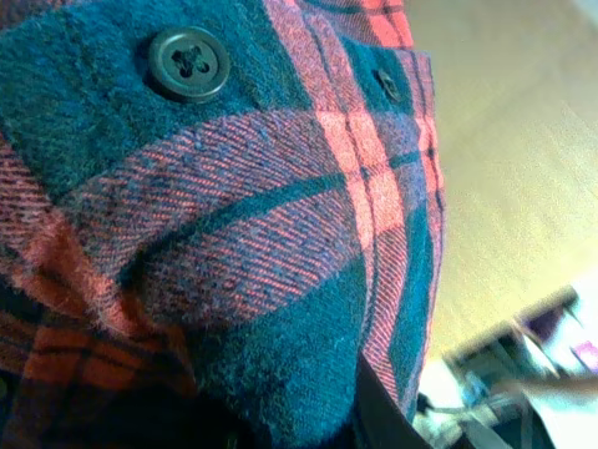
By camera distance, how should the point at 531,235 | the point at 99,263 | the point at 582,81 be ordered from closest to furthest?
1. the point at 99,263
2. the point at 582,81
3. the point at 531,235

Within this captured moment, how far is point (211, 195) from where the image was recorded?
0.067 m

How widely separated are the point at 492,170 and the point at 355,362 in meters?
0.878

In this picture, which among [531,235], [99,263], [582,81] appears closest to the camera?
[99,263]

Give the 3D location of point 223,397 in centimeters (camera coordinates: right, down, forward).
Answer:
(-1.3, 2.9, 6.6)

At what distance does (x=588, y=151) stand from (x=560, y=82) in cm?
14.1

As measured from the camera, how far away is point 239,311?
0.212ft

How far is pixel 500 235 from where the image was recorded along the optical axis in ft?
2.844

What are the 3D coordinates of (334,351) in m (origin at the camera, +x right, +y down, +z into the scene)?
(0.006, 0.022, 0.070)

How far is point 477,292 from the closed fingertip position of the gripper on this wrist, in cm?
90.5

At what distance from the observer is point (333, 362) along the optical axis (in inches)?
2.73

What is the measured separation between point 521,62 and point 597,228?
14.04 inches

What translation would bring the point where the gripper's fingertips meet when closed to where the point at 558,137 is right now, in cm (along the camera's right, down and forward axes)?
(50.7, -20.2, 70.2)

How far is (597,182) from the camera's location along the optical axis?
790 mm

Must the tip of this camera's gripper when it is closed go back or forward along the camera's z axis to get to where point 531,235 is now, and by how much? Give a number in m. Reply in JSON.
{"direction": "forward", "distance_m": 0.752}

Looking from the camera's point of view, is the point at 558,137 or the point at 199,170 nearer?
the point at 199,170

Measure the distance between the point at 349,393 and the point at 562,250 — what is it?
93.0cm

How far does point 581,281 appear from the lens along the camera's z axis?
2.747ft

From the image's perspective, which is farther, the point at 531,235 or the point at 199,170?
the point at 531,235

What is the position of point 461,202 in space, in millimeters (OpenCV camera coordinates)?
(349, -47, 883)

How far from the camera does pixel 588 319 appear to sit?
2.314 metres

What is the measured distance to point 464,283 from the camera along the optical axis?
2.976 ft

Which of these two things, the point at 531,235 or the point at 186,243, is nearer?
the point at 186,243

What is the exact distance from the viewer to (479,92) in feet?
2.726

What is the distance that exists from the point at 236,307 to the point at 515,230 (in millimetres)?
916

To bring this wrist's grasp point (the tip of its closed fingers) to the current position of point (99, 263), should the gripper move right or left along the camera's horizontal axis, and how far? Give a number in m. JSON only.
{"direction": "left", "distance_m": 0.027}

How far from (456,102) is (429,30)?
159 millimetres
